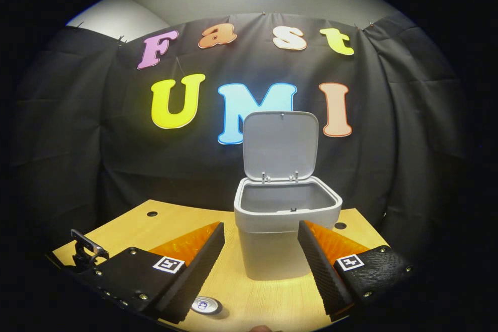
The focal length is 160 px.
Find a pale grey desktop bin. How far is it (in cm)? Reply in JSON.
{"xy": [282, 197], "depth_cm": 42.9}
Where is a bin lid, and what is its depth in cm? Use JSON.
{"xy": [280, 132], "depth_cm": 39.7}
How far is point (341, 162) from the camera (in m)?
0.706
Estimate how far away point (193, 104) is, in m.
0.650
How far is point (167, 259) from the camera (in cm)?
6.3
